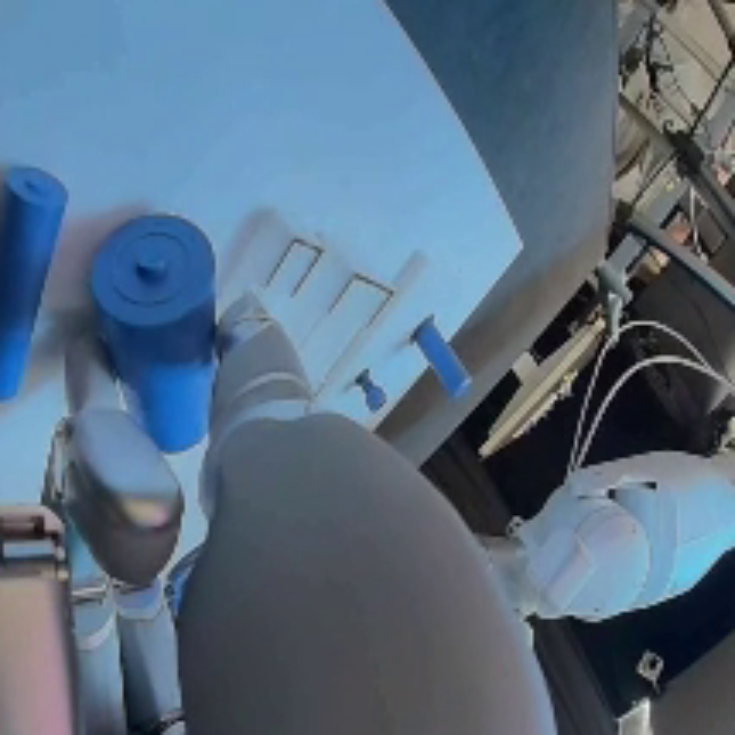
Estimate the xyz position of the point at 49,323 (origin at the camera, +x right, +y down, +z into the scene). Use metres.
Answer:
(-0.088, -0.013, 0.108)

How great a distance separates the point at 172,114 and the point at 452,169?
5.83 inches

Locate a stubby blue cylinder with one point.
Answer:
(155, 292)

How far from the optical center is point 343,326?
0.200 m

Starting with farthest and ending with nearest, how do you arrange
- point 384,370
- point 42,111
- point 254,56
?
point 384,370
point 254,56
point 42,111

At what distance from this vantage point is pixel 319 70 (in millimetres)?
129

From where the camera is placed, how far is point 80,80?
8.0 centimetres

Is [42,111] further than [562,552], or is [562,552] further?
[562,552]

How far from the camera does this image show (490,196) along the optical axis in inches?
10.71

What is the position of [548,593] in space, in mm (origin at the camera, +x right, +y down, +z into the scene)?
(176, 154, 402)

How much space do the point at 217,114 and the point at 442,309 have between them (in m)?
0.232

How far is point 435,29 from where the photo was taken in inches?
6.13

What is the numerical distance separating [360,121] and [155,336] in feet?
0.306

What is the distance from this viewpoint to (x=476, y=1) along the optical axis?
16.3 cm

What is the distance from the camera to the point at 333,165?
159 millimetres

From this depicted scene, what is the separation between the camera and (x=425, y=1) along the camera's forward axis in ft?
0.475

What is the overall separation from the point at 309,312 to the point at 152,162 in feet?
0.271

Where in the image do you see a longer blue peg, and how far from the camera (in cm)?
[18, 275], 8.1 cm

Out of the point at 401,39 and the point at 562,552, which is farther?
the point at 562,552
